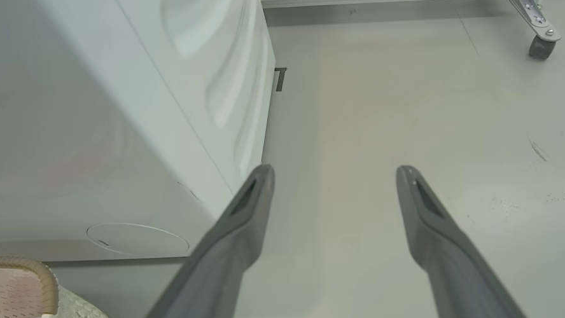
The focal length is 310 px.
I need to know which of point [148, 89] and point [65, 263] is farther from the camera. Point [65, 263]
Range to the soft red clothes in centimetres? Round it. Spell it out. Not visible
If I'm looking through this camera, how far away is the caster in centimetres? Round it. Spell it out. Fifty-four centimetres
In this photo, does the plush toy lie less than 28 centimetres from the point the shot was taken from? Not in this picture
